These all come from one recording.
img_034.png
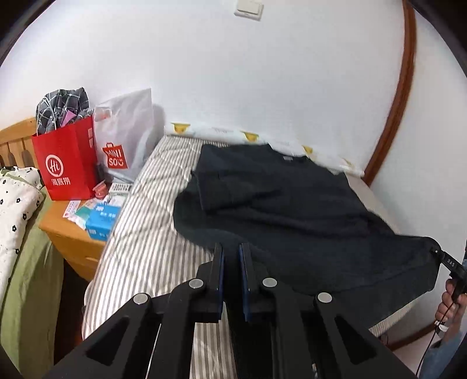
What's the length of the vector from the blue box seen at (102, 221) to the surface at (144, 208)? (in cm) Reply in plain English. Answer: ~18.6 cm
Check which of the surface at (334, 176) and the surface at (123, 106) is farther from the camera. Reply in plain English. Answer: the surface at (334, 176)
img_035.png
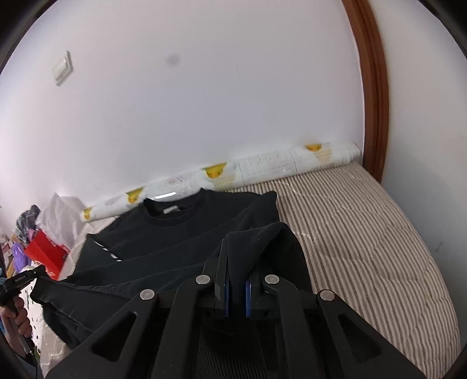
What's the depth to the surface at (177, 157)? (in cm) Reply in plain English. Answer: 44.3 cm or so.
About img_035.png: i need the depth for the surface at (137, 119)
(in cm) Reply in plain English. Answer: 37.1 cm or so.
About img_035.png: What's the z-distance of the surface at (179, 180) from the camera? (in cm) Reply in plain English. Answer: Close to 46.2 cm.
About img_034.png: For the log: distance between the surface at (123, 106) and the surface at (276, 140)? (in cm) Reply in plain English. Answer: Best guess: 55.1 cm.
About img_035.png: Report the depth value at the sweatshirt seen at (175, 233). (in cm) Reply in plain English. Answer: Looks like 35.1 cm.
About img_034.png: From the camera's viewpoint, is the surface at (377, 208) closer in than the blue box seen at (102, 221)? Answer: no
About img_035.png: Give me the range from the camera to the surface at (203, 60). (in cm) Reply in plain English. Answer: About 30.7 cm from the camera.
